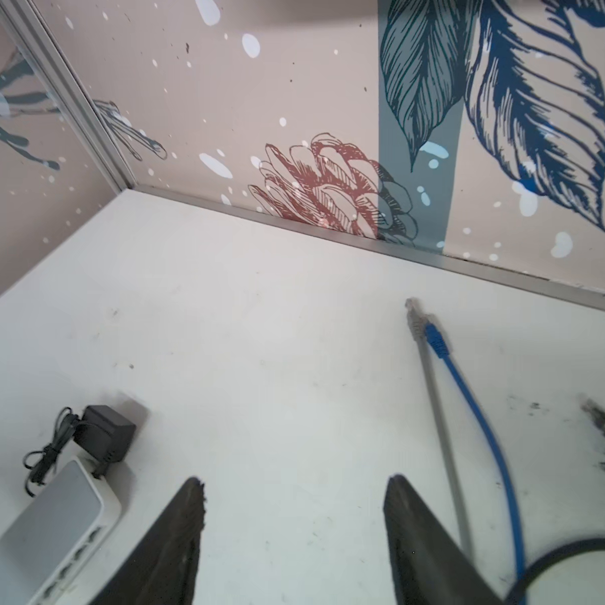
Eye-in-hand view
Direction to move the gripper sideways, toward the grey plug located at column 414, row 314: right.
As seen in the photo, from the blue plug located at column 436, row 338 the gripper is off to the left.
